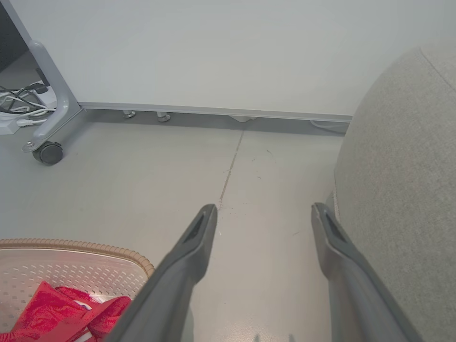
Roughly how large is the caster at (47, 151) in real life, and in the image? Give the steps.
Actual size: about 5.4 cm
Edges: (42, 144), (56, 163)
Size in the image = sqrt((56 - 42)^2 + (163 - 144)^2) = 24 px
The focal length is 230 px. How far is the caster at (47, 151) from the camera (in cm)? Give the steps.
Distance = focal length * actual size / size in the image = 230 * 5.4 / 24 = 51.8 cm
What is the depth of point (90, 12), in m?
0.469
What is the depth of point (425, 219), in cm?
14.6
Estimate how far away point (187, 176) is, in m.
0.543
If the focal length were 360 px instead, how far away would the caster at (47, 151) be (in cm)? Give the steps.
Distance = focal length * actual size / size in the image = 360 * 5.4 / 24 = 81.0 cm
